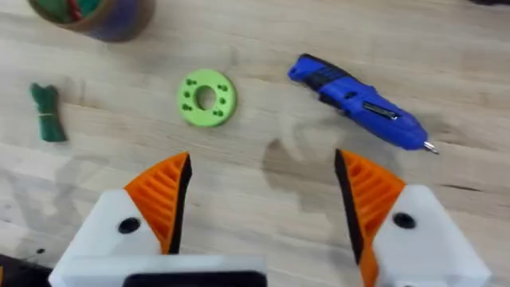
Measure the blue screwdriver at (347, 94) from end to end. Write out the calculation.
True span ~ 23.7 cm
Endpoints: (296, 62), (437, 150)
Span in pixels = sqrt((437 - 296)**2 + (150 - 62)**2) = 166 px
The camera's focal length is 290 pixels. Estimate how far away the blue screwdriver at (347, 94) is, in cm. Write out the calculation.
Depth = focal length * true span / span in pixels = 290 * 23.7 / 166 = 41.4 cm
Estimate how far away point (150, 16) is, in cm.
47.5
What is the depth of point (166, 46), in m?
0.472
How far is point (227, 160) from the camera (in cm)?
46.0
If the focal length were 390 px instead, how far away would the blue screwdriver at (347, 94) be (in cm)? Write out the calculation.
Depth = focal length * true span / span in pixels = 390 * 23.7 / 166 = 55.7 cm
